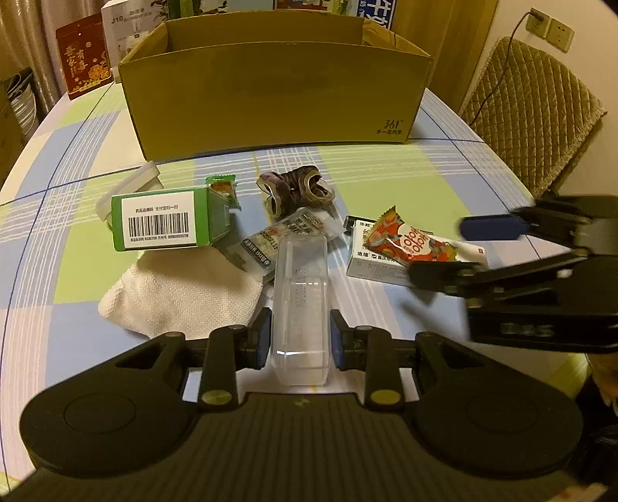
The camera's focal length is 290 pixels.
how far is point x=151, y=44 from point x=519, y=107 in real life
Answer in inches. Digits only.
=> 36.4
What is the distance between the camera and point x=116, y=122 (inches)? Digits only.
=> 14.0
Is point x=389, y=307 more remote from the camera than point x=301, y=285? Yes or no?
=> yes
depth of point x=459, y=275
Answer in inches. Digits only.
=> 5.2
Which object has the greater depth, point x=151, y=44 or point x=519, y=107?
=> point x=519, y=107
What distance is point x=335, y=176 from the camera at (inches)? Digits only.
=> 12.2
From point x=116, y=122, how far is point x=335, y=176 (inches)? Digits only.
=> 13.8
